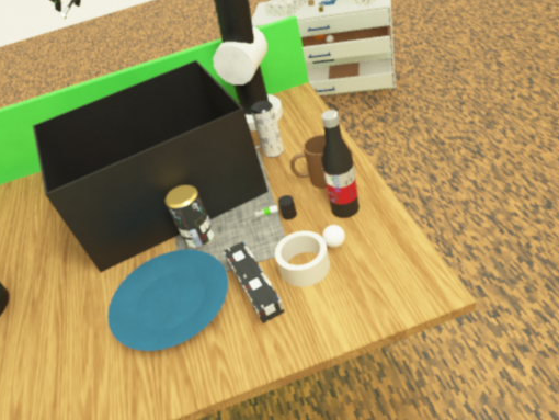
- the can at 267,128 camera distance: 1.171 m
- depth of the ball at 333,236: 0.940 m
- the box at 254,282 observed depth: 0.895 m
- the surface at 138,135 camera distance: 1.243 m
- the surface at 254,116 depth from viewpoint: 1.157 m
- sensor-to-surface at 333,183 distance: 0.963 m
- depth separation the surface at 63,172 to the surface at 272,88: 0.313 m
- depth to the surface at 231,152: 1.033 m
